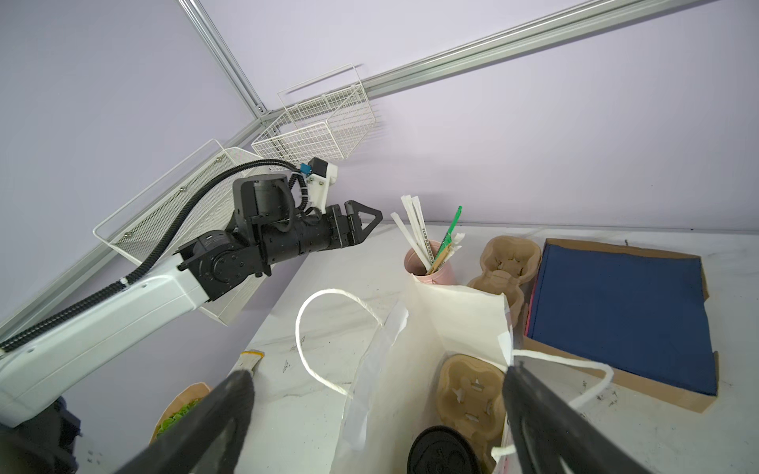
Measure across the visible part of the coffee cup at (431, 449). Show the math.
Physical size ≈ 7.5 cm
Endpoints: (410, 449), (472, 449)
Size in the image = 472 - 410 = 62 px
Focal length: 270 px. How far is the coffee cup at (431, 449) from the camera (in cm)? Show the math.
Depth = focal length * physical size / size in the image = 270 * 7.5 / 62 = 32.7 cm
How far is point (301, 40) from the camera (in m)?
0.590
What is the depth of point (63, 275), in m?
0.494
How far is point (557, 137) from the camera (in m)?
0.500
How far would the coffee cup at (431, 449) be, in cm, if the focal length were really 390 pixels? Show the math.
Depth = focal length * physical size / size in the image = 390 * 7.5 / 62 = 47.2 cm
